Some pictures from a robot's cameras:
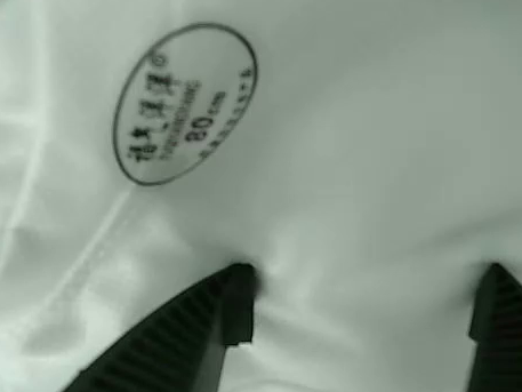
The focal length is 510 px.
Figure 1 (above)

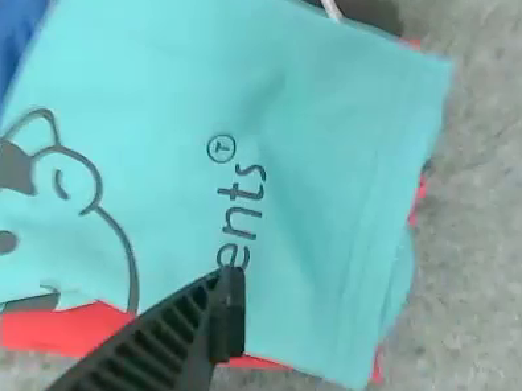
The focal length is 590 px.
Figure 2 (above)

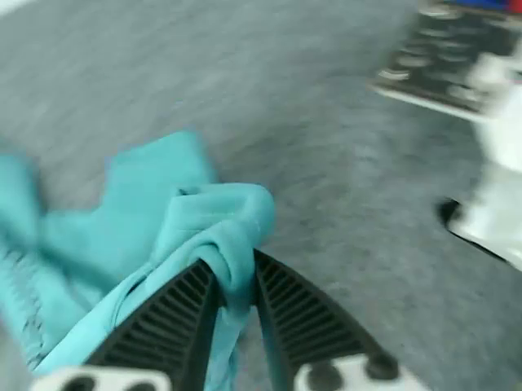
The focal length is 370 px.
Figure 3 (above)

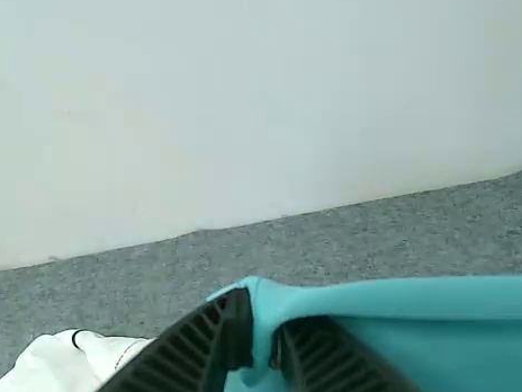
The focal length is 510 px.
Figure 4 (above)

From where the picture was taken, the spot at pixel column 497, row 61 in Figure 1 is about 9.8 centimetres away.
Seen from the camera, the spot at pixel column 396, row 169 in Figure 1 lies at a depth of 11.1 centimetres.
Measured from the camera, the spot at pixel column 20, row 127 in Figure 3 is 33.3 centimetres away.
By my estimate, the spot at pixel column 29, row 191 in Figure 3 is 31.2 centimetres from the camera.
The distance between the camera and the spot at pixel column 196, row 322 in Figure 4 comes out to 11.6 centimetres.
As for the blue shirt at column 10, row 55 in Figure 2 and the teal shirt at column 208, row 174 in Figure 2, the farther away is the blue shirt.
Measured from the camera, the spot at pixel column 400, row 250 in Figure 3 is 29.8 centimetres away.
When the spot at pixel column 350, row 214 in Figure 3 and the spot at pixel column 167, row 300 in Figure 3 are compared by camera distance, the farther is the spot at pixel column 350, row 214 in Figure 3.
